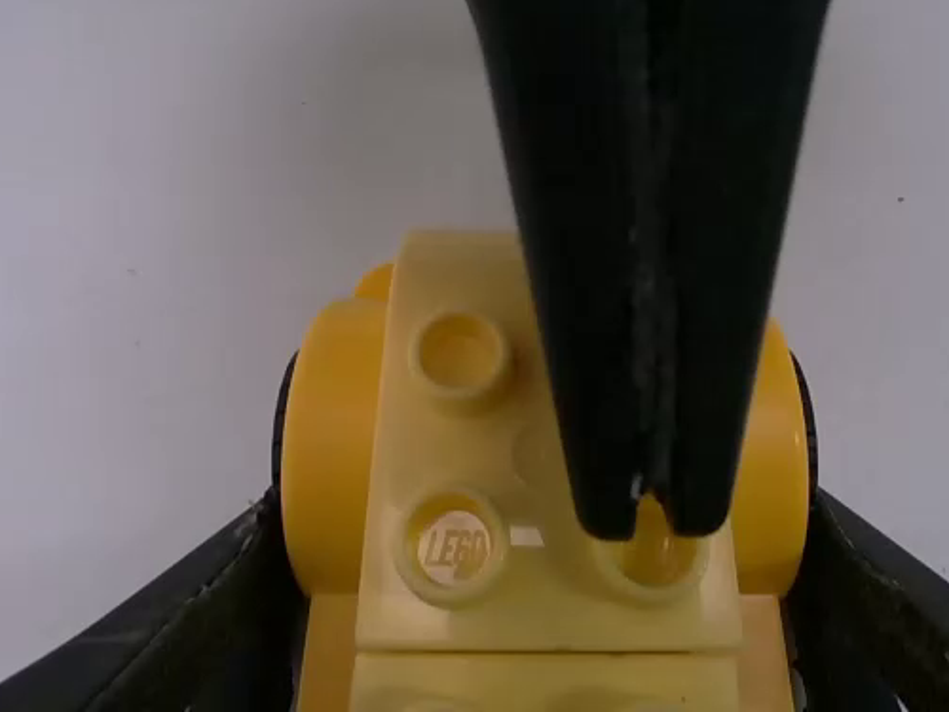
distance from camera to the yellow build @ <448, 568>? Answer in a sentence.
In this image, the depth of the yellow build @ <448, 568> is roughly 63 mm.
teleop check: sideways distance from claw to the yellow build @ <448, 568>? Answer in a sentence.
The sideways correction needed to align the end effector with the yellow build @ <448, 568> is 7 mm to the left.
